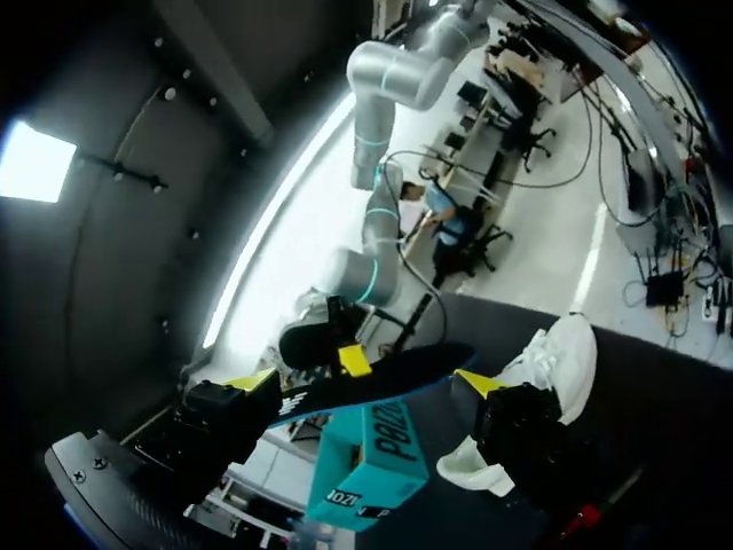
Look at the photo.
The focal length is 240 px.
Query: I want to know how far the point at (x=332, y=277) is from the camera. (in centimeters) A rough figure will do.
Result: The point at (x=332, y=277) lies at roughly 49 centimeters from the camera.
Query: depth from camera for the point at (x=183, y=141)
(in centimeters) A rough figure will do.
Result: Along the camera's viewing axis, the point at (x=183, y=141) is 159 centimeters out.
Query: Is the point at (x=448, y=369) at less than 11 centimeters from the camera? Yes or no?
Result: no
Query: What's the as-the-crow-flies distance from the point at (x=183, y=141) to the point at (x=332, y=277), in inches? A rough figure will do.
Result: The vector from the point at (x=183, y=141) to the point at (x=332, y=277) has a length of 99 inches.
